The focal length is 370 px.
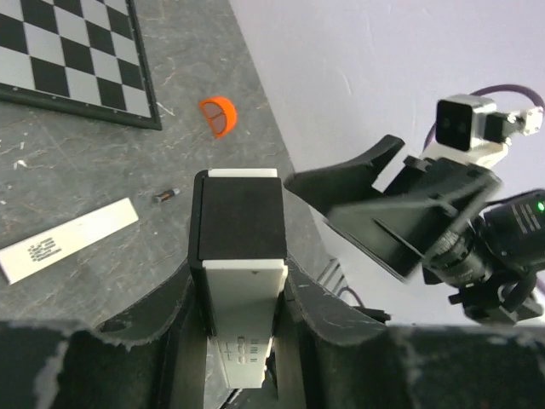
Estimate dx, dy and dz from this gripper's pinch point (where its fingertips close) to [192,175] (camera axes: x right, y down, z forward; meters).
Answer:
(-0.102, -0.060, 0.369)

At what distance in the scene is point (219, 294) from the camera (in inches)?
3.82

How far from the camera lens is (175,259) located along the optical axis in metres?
0.442

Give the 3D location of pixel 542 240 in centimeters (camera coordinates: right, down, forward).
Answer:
(21.2, 2.9, 30.4)

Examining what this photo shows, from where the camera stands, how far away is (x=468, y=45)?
69.0cm

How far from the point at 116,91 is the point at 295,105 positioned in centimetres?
49.8

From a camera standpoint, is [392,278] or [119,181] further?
[392,278]

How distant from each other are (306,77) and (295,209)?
29.2 centimetres

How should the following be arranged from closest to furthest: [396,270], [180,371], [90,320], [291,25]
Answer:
[180,371], [396,270], [90,320], [291,25]

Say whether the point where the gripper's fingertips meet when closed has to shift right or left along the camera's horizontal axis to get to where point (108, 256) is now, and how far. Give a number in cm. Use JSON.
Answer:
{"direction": "left", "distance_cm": 15.4}

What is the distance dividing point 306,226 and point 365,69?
346mm

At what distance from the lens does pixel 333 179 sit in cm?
33.0

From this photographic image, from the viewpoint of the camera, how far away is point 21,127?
321 millimetres

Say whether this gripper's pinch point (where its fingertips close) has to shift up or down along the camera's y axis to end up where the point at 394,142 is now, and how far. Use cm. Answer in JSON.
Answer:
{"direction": "up", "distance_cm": 7.6}

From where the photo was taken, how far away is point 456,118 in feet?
1.058

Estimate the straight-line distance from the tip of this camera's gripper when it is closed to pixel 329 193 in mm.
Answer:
197

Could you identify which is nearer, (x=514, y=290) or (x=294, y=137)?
(x=514, y=290)

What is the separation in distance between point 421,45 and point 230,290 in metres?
0.763

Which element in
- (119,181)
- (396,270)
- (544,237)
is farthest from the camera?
(119,181)

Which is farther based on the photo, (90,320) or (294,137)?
(294,137)

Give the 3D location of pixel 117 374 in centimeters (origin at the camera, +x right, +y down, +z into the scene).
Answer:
(-1.9, 2.1, 4.3)

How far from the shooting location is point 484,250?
1.116 feet

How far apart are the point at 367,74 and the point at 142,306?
0.776 m

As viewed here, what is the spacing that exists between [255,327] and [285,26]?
0.813 metres

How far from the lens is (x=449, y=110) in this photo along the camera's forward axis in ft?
1.072

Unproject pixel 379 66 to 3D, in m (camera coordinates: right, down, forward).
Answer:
(0.213, -0.279, 0.756)

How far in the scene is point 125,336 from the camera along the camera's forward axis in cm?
6.3
